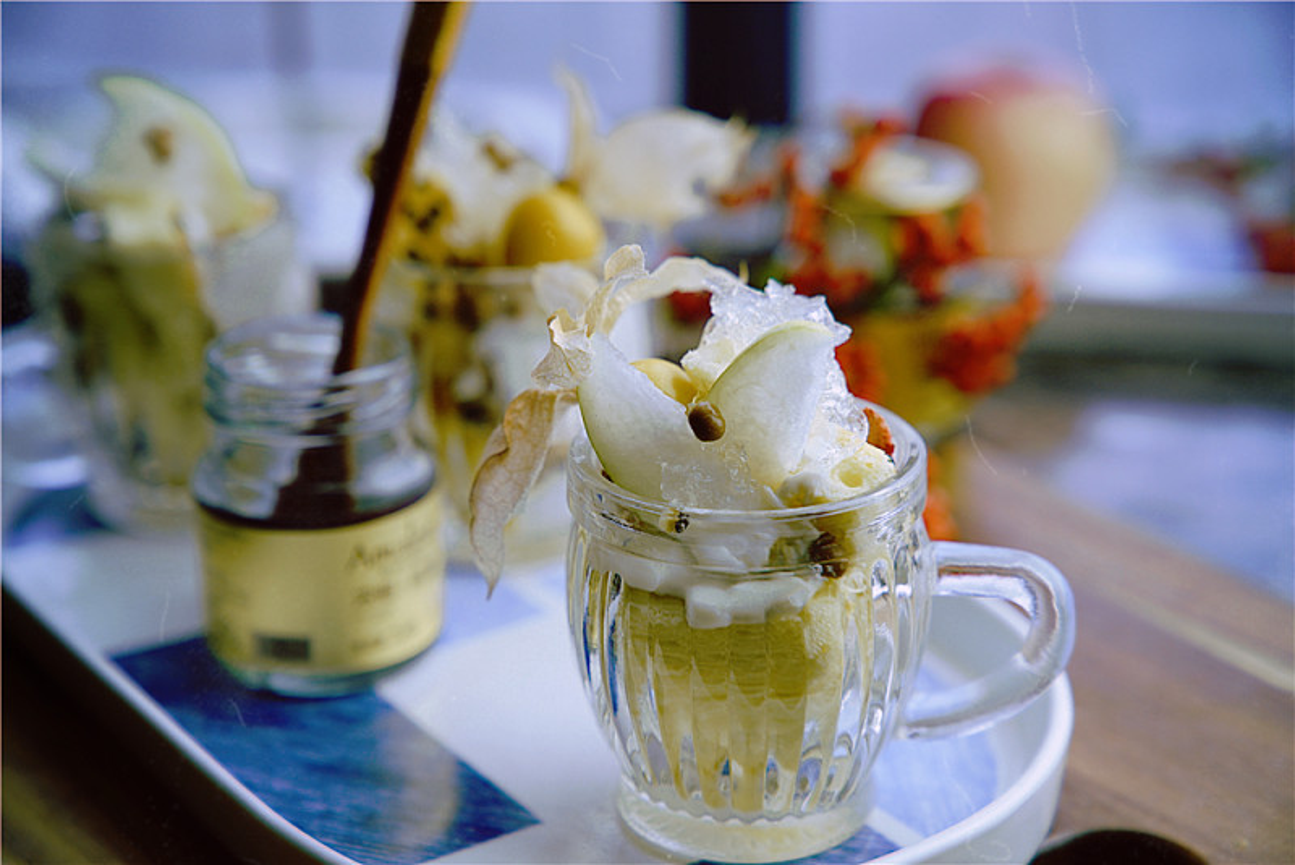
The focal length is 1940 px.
Tell me the actual length of the dessert in glass located at column 499, row 256.
Options: 857 mm | 220 mm | 434 mm | 112 mm
Answer: 112 mm
The red apple located at column 1027, row 153 or the background glass cup located at column 151, row 349: which one is farther away from the camera?
Options: the background glass cup | the red apple
Answer: the red apple
gripper aperture needed for the red apple located at column 1027, row 153?
Options: 90 mm | 64 mm | 127 mm
Answer: 64 mm
What gripper opening do I need for the background glass cup located at column 151, row 349?
Options: 67 mm | 128 mm | 36 mm
Answer: 67 mm
Ignore everything else; how wide is the dessert in glass located at column 499, row 256?
Options: 15 mm | 66 mm | 40 mm | 24 mm
Answer: 66 mm
Is it the glass rim located at column 871, row 499 or the white fruit slice located at column 169, row 166 that's farther from the camera?
Options: the glass rim | the white fruit slice
Answer: the white fruit slice
open gripper how much for the glass jar located at column 316, row 509?
Options: 108 mm | 51 mm
Answer: 51 mm
what is distance of the dessert in glass located at column 499, row 256 to the camera
Options: 741 mm | 455 mm
Answer: 455 mm
